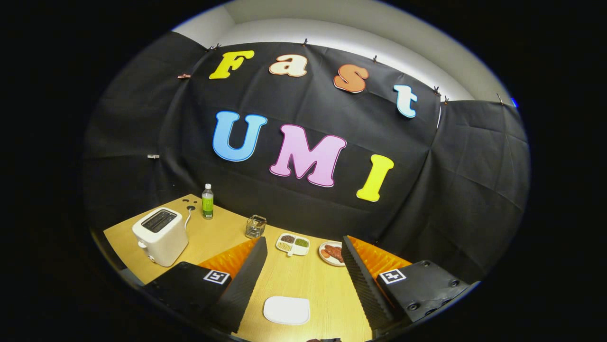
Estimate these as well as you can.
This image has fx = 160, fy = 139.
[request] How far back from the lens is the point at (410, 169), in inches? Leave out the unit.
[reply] 31
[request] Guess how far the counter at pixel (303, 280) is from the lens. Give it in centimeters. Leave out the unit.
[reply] 45
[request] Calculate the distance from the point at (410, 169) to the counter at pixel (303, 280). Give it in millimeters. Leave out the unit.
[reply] 858
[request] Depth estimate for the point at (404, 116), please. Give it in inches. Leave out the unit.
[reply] 28
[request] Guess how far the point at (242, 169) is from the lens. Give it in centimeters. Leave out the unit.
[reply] 80
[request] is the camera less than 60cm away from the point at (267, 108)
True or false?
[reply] false
